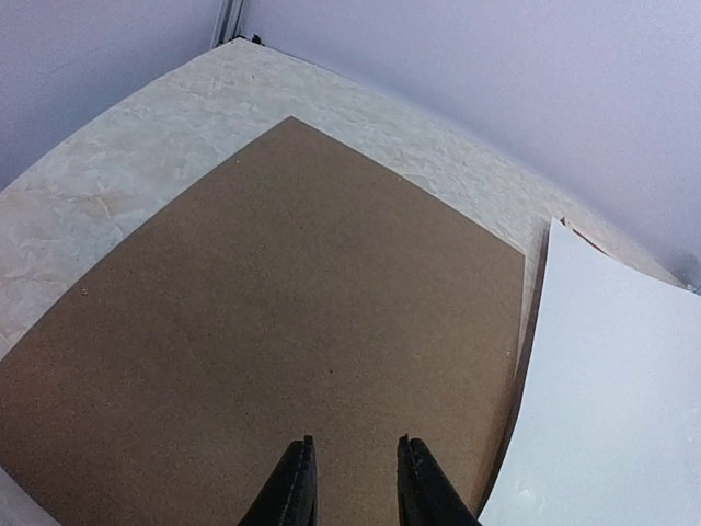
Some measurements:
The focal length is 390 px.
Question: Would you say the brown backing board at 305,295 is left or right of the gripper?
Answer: left

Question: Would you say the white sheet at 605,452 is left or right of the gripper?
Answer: right

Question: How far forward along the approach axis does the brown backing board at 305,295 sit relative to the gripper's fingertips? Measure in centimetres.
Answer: 16.7

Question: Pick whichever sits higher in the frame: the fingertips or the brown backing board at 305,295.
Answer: the brown backing board at 305,295

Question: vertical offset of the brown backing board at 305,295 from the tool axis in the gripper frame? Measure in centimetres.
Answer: down 4.9

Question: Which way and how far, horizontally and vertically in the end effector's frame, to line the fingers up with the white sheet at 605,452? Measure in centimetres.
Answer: right 22.8, down 18.4

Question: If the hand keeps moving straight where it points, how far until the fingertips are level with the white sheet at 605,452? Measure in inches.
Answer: 4.1

